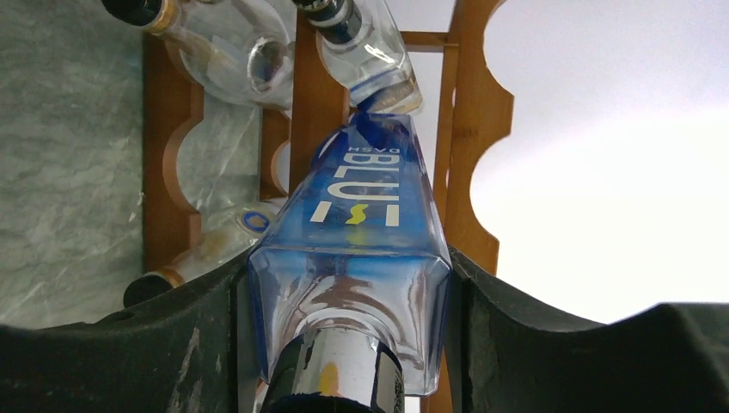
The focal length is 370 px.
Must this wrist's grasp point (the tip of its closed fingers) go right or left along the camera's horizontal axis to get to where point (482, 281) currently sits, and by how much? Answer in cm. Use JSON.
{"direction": "right", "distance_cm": 3.5}

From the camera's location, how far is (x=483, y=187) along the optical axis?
0.574 m

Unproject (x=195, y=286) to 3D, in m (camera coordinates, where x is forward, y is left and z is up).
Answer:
(0.097, 0.046, -0.021)

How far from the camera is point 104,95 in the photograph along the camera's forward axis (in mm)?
238

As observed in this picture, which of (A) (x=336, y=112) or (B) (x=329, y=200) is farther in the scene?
(A) (x=336, y=112)

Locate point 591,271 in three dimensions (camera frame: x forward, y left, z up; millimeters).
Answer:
(550, -328, -99)

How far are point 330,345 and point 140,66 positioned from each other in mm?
270

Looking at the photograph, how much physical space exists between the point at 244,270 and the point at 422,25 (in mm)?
588

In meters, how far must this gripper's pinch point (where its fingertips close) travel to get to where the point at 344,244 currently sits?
0.040

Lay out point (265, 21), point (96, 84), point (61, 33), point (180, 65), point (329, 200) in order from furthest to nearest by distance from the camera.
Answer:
point (265, 21) > point (180, 65) > point (96, 84) > point (61, 33) > point (329, 200)

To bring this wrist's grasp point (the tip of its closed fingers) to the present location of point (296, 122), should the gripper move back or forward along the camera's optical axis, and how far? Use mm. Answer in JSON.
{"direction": "forward", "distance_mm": 105}

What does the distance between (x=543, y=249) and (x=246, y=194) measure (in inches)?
17.02

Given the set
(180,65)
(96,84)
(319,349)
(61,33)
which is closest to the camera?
(319,349)

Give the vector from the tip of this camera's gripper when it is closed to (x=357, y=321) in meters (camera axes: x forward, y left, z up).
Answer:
(-0.048, -0.002, -0.013)

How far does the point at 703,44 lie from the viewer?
553mm

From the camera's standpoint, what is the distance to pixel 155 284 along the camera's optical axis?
0.735 ft

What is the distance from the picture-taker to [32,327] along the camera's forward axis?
204 millimetres

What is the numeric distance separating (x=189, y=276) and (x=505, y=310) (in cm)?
23.2

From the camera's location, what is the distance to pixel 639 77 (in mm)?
559

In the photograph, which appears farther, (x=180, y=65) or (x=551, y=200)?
(x=551, y=200)

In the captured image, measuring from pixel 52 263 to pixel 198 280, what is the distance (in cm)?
17.6

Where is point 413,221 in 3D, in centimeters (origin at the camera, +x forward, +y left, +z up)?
(12.6, -1.4, -0.6)

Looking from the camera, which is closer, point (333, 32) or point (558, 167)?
point (333, 32)

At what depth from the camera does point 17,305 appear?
0.637 feet

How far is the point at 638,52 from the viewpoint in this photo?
0.561m

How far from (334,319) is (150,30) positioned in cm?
19.8

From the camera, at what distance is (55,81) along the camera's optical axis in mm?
206
